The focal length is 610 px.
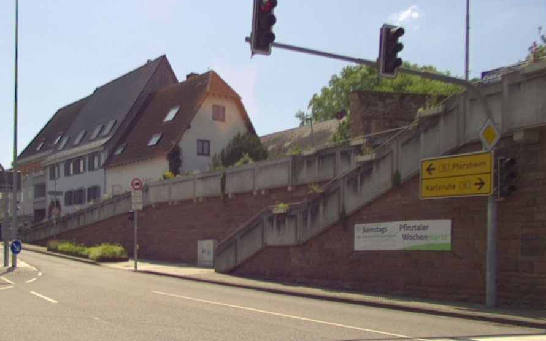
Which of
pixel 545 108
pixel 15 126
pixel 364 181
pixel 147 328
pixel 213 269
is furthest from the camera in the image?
pixel 213 269

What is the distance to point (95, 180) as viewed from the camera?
5262 centimetres

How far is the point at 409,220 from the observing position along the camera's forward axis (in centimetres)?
1819

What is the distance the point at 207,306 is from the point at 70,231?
34717 millimetres

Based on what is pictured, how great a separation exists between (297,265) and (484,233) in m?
7.50

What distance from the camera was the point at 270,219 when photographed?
75.6 feet

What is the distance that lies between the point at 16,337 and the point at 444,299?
11613 millimetres

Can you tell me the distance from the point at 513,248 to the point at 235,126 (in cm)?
3433

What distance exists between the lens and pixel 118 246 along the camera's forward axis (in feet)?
130

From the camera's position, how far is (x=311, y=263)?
70.2ft

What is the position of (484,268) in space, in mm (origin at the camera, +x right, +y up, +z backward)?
(5109, -2387, -16126)

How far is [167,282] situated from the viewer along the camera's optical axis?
76.7 feet

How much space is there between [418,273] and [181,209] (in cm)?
1837

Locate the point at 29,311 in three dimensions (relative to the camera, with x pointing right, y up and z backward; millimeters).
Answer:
(-5160, -2888, -12204)

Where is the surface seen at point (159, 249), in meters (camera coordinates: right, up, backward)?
(-6.62, -4.47, -35.34)

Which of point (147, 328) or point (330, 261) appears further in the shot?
point (330, 261)

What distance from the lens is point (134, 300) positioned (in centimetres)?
1490

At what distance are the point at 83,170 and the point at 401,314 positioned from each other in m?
44.3

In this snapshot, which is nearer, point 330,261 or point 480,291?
point 480,291

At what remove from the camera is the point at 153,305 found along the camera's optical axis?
13850 mm

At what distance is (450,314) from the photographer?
14.4 metres

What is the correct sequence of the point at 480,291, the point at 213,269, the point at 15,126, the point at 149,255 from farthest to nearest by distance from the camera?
the point at 149,255
the point at 213,269
the point at 15,126
the point at 480,291

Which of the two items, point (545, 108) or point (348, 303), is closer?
point (545, 108)
